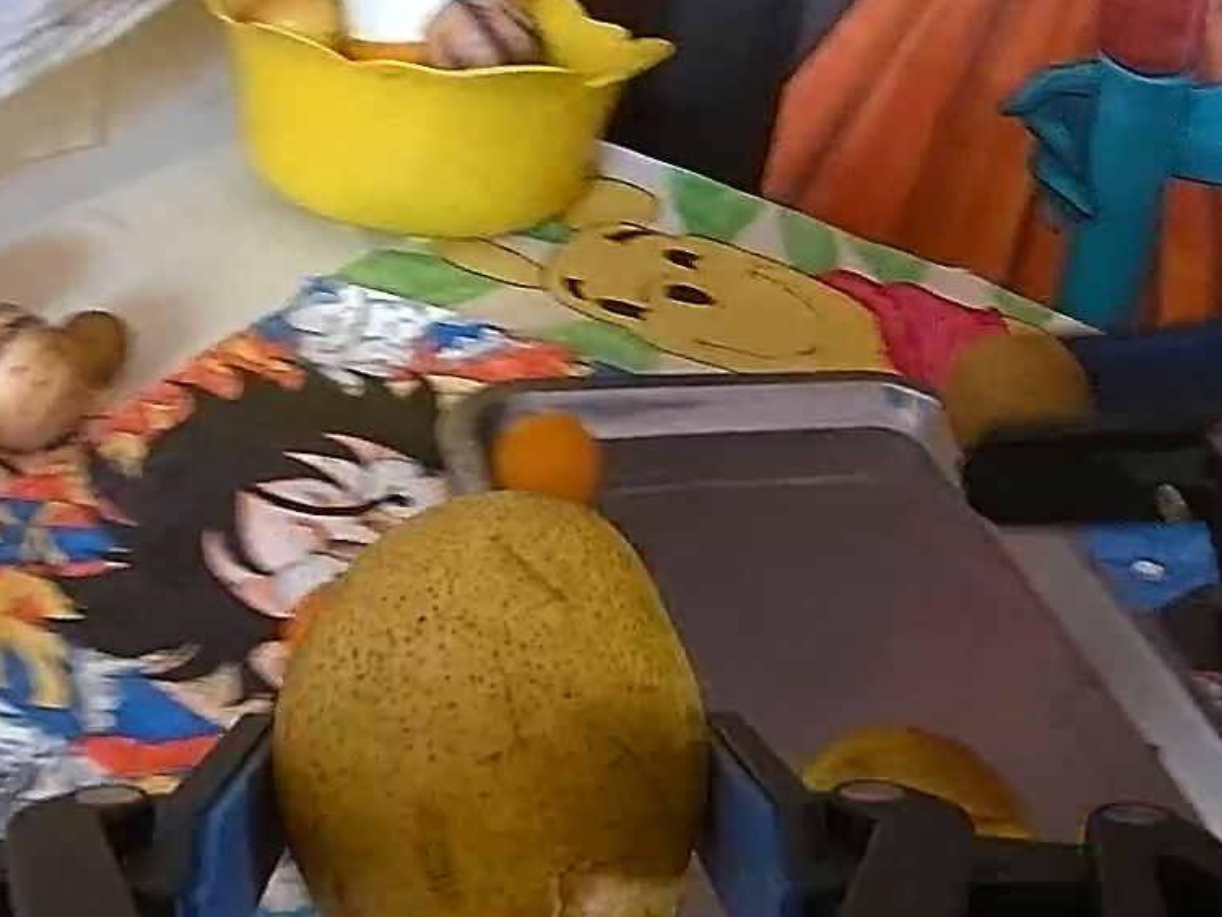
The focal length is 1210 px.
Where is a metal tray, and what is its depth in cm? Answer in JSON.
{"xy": [821, 555], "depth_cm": 38.6}
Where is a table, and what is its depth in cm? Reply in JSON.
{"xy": [90, 623], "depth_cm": 31.2}
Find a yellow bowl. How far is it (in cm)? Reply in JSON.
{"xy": [431, 132], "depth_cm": 50.4}
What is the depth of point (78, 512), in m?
0.35
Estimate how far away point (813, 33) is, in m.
0.83
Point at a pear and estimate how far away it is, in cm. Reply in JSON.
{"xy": [496, 786], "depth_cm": 11.9}
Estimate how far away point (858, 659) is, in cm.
34.3
